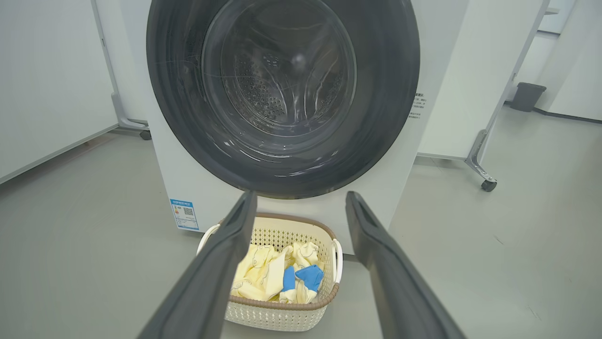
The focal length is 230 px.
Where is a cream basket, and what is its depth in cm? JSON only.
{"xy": [281, 320], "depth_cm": 42.7}
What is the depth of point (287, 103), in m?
0.498
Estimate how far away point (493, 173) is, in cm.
115.5
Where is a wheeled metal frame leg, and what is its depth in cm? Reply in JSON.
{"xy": [487, 181], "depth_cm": 101.2}
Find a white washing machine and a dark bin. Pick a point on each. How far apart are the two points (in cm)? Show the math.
White washing machine: pixel (442, 61), depth ~ 37.7 cm
Dark bin: pixel (527, 96), depth ~ 273.7 cm
Offset in the image plane ~ 264.4 cm
Depth offset = 273.7 - 37.7 = 236.0 cm
Total distance = sqrt(offset in the image plane**2 + depth offset**2) = sqrt(264.4**2 + 236.0**2) = 354.4 cm
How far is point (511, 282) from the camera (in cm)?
61.7
